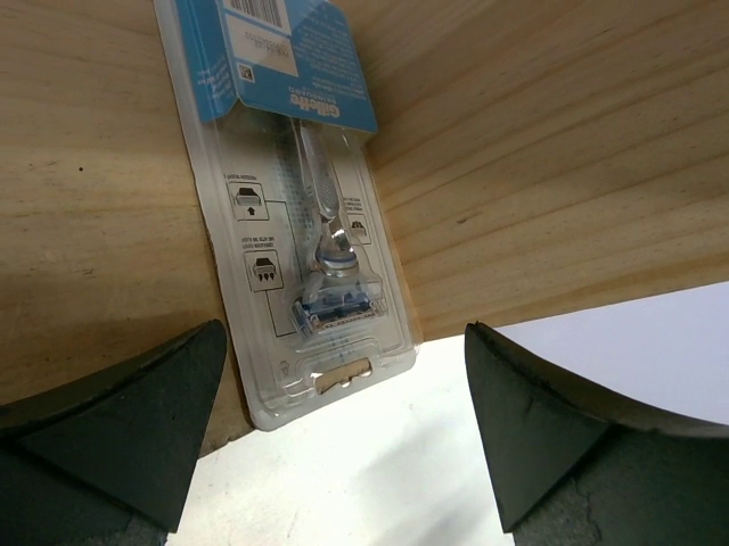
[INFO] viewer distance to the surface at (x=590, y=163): 7.1 in
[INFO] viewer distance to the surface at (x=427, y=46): 8.5 in
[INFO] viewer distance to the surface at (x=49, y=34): 5.5 in
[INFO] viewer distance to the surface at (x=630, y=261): 6.9 in
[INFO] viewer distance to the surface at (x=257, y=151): 7.5 in
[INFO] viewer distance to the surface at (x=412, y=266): 9.5 in
